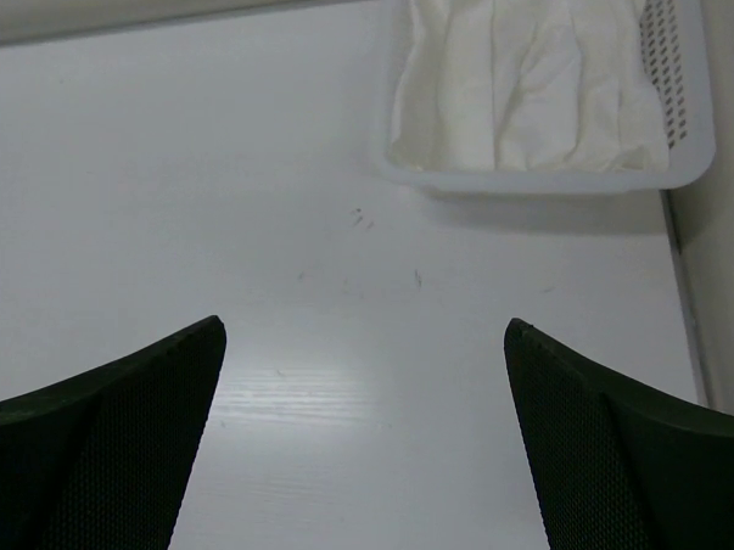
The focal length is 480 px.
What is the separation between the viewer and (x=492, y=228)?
462mm

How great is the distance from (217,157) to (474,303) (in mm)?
335

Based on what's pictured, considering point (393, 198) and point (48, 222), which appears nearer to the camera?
point (393, 198)

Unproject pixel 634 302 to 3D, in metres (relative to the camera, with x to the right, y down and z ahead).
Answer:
(0.239, 0.024, 0.416)

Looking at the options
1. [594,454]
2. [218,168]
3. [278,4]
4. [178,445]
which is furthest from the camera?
[278,4]

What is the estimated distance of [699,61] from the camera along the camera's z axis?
1.190ft

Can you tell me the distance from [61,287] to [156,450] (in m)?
0.523

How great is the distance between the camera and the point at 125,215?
21.74 inches

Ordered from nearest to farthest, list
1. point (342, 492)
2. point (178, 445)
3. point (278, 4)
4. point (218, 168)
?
point (178, 445) → point (342, 492) → point (218, 168) → point (278, 4)

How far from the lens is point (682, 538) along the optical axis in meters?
0.064

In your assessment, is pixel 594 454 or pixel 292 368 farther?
pixel 292 368

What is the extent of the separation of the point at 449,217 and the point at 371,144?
12.1 cm

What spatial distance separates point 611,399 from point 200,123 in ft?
1.918

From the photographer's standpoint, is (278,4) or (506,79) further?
(278,4)

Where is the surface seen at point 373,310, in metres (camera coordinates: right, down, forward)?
(0.006, 0.034, 0.462)

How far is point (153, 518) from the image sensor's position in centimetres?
10.6

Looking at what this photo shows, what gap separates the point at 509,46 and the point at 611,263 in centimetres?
23.8

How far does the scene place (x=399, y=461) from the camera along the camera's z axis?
417 millimetres

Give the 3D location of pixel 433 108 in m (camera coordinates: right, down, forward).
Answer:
(0.064, -0.160, 0.454)

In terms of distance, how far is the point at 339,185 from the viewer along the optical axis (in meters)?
0.510

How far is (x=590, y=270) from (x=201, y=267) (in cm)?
39.1

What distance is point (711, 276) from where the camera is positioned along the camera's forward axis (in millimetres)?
402

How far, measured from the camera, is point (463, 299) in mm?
448
